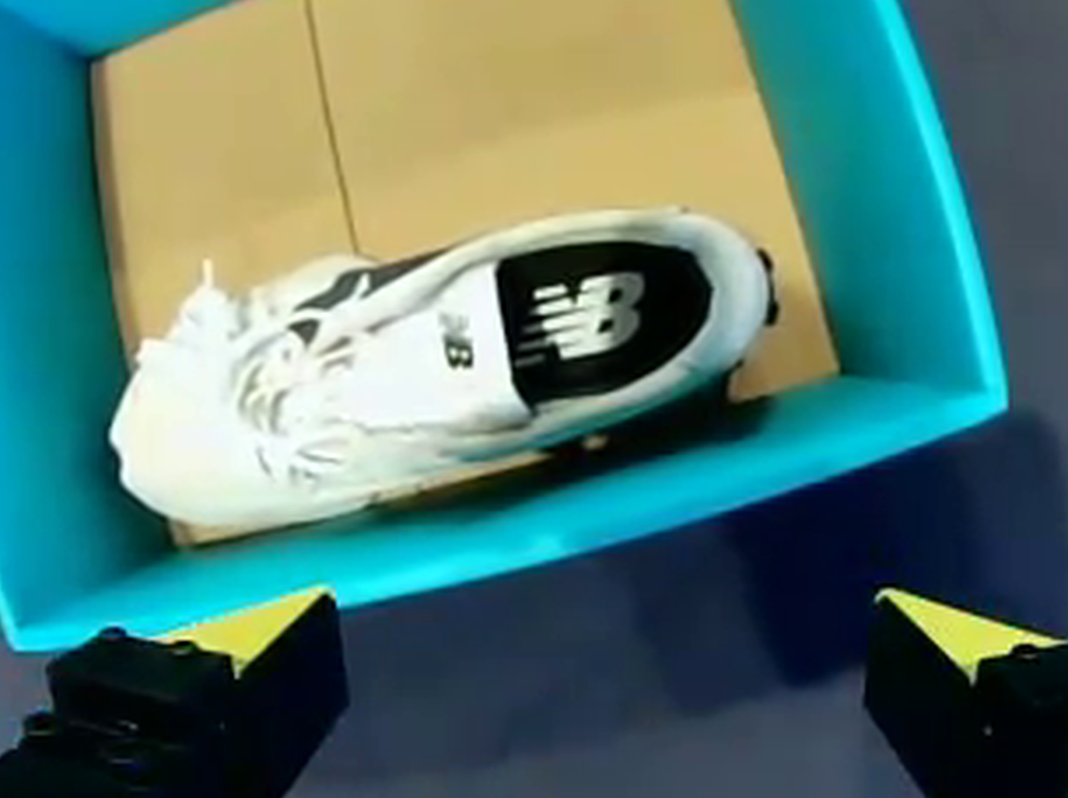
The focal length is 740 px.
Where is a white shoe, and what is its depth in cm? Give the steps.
Pixel: (460, 372)
Endpoints: (425, 256), (462, 480)
Size in pixels = √((462 − 425)² + (480 − 256)²) = 227 px
Real size ≈ 7.8 cm
Depth = focal length × real size / size in pixels = 740 × 7.8 / 227 = 25.4 cm
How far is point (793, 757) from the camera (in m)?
0.35
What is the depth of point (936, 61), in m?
0.36
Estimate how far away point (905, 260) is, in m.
0.25
